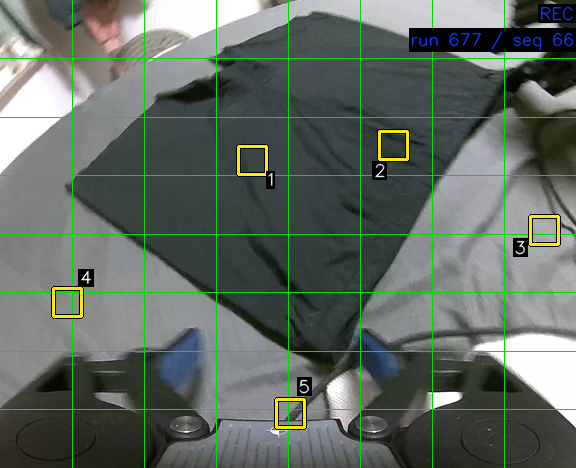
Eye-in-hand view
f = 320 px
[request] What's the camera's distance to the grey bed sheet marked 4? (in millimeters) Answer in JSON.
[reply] {"answer_mm": 187}
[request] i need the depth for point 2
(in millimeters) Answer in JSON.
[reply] {"answer_mm": 198}
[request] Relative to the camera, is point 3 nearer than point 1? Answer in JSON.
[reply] {"answer": true}
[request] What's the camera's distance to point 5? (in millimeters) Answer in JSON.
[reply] {"answer_mm": 128}
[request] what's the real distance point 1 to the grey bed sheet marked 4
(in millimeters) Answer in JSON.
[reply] {"answer_mm": 172}
